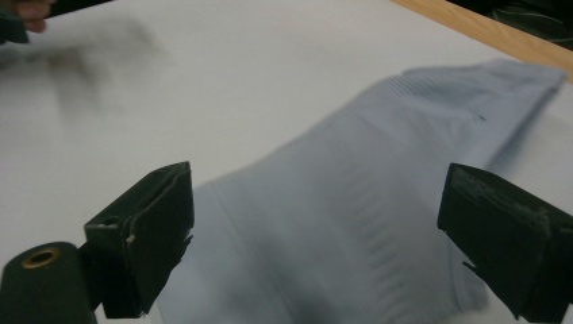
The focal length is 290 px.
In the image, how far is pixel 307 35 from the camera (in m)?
0.364

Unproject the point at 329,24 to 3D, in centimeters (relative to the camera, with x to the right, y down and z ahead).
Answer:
(5.6, -17.6, 37.8)

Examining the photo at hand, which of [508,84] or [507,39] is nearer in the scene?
[508,84]

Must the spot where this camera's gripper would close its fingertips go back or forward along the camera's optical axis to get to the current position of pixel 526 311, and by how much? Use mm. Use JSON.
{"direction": "back", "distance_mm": 49}

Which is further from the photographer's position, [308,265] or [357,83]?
[357,83]

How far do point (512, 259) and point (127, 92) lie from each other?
0.345m

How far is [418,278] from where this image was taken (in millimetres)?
167

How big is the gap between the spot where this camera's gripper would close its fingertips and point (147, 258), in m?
0.063

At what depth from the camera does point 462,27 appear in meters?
0.393

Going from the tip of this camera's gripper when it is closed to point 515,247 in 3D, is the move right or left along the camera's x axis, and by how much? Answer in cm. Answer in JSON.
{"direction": "right", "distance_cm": 4.3}

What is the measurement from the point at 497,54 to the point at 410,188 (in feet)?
0.748

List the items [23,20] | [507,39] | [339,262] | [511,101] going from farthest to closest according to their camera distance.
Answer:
[507,39] → [23,20] → [511,101] → [339,262]

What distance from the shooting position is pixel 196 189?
213 mm

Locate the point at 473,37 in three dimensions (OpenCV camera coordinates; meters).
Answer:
(0.244, -0.162, 0.378)

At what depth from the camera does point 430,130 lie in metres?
0.240

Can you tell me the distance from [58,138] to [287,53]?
24.9cm

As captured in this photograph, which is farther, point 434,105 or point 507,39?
point 507,39

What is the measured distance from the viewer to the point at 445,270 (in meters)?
0.171

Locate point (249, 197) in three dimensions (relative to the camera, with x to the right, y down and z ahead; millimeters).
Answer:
(-25, 25, 200)

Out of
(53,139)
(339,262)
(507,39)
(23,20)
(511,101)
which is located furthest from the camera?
(507,39)

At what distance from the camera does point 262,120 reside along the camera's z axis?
275mm

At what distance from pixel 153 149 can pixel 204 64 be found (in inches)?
5.14

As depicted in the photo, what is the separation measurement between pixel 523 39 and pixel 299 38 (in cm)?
28.3

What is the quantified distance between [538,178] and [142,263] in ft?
0.891

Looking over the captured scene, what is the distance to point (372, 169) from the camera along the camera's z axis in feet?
0.706

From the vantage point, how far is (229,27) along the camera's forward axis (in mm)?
387

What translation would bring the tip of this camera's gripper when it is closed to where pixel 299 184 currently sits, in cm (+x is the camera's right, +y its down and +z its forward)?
(0.1, 0.9, 9.4)
